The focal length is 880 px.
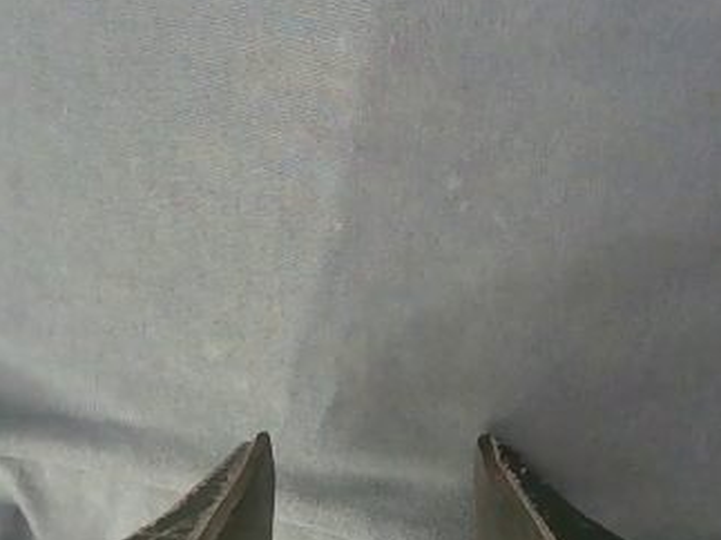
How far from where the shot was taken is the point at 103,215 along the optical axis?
176 millimetres

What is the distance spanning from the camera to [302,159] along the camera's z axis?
0.502 ft

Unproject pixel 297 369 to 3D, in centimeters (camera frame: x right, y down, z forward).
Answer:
(-1.2, 1.9, 16.3)

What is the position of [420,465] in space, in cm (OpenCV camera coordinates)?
(1.1, 3.6, 15.6)

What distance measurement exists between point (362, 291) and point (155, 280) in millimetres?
46

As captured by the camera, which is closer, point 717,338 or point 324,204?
point 717,338

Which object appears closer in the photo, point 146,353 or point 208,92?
point 208,92

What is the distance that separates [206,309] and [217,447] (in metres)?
0.03

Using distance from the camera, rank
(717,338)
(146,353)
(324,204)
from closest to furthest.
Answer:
(717,338) < (324,204) < (146,353)

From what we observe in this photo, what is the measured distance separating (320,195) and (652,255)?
0.186ft

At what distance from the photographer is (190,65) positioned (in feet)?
0.52

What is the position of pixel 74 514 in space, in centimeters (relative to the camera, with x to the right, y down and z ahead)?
(-6.6, 5.7, 19.9)

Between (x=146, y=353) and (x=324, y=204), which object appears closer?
(x=324, y=204)

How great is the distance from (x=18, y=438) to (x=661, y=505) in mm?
143

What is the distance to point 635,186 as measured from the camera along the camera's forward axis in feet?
0.42

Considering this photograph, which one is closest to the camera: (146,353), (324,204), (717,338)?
(717,338)

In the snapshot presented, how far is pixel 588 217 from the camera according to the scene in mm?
133

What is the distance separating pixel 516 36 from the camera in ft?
0.43

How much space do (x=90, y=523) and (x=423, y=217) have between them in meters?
0.11

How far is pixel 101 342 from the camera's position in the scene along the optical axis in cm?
18.4

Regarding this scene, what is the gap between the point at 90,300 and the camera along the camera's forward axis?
183mm

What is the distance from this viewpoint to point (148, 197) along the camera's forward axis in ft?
0.56

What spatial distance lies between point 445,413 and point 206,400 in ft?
0.17
